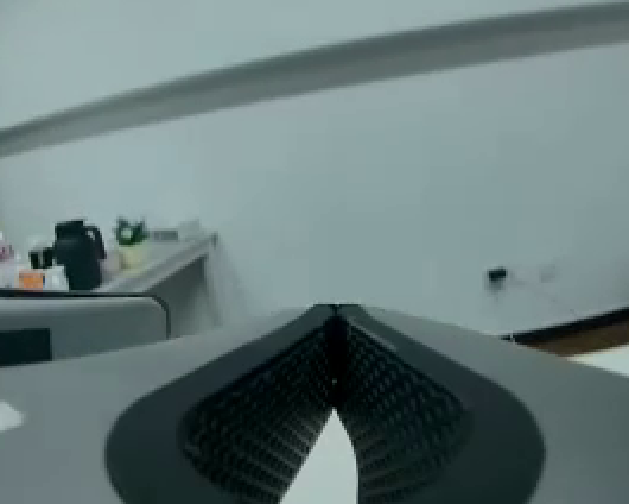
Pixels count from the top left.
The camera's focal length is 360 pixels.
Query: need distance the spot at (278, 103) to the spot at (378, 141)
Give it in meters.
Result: 0.53
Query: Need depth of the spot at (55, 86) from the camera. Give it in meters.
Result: 1.88
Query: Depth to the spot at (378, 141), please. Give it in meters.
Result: 1.60
